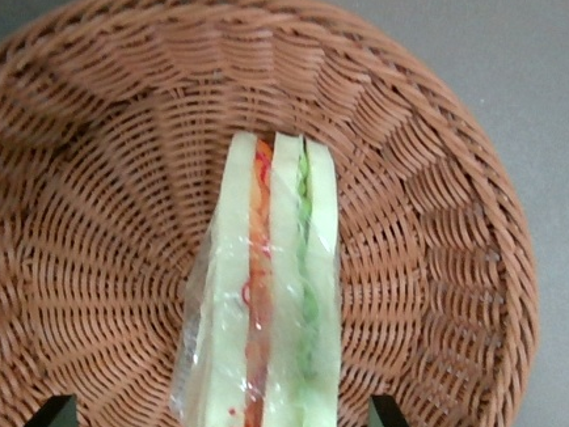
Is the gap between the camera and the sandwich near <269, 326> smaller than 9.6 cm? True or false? false
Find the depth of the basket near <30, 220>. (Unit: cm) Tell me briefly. In camera coordinates, the basket near <30, 220> has a depth of 26.2 cm.
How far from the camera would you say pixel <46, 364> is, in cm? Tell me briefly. The camera is separated from pixel <46, 364> by 27.8 cm.
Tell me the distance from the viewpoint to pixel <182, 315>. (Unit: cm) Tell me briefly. Along the camera's viewing axis, pixel <182, 315> is 25.9 cm out.
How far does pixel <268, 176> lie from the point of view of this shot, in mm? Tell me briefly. Relative to the camera, pixel <268, 176> sits at a depth of 218 mm.
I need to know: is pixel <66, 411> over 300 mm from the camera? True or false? false
